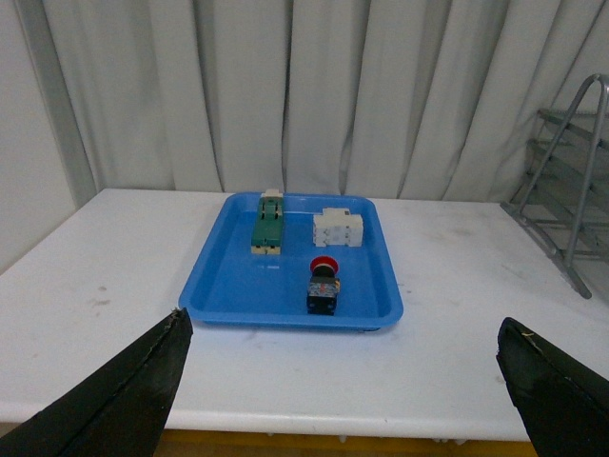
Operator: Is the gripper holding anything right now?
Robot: No, it's not holding anything.
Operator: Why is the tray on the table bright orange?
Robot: It isn't orange; it's blue.
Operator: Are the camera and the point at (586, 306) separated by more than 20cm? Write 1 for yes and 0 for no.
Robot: 1
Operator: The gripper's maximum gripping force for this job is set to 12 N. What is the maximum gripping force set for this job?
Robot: The maximum gripping force is set to 12 N.
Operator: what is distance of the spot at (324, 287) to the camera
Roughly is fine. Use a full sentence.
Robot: From the look of it, the spot at (324, 287) is 46cm from the camera.
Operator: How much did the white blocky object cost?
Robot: I can't tell its price from a photo.
